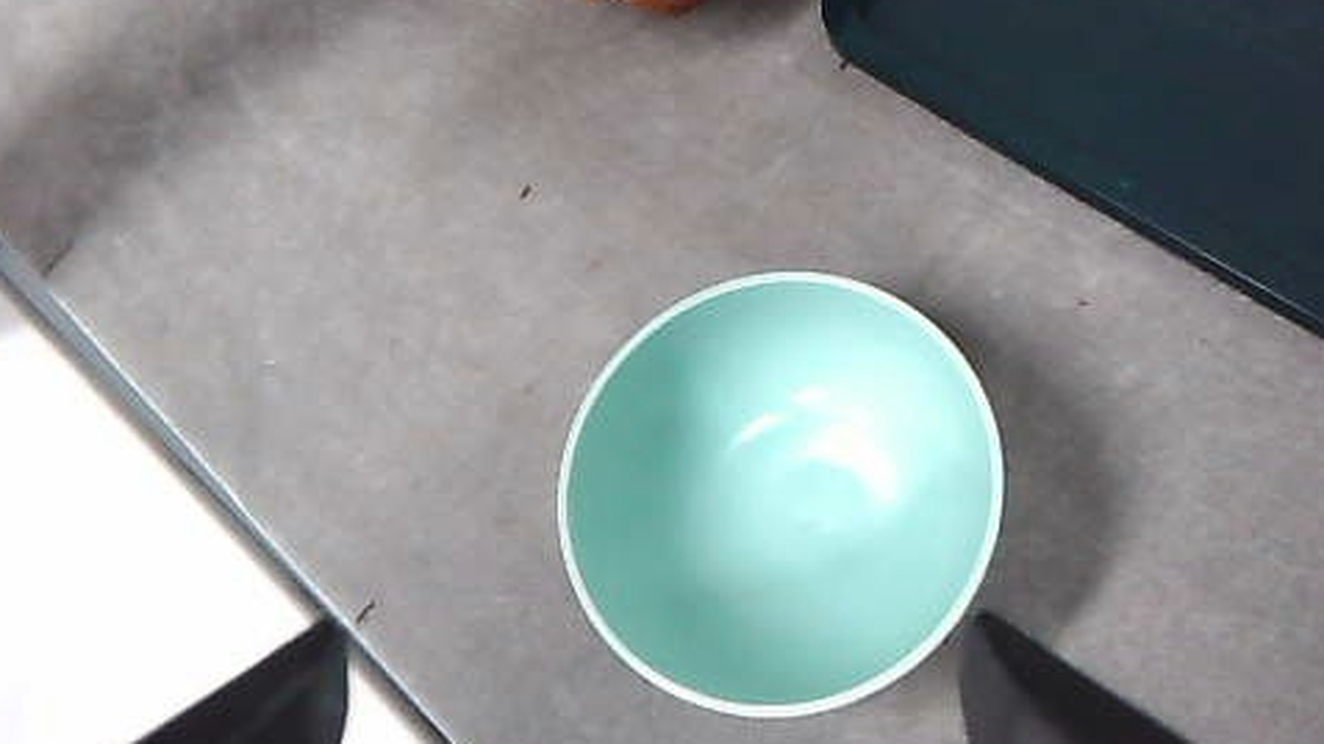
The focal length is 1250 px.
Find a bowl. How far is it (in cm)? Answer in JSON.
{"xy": [781, 484], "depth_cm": 38.4}
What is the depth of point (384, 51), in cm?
50.3
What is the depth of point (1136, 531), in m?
0.349
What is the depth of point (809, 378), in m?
0.380
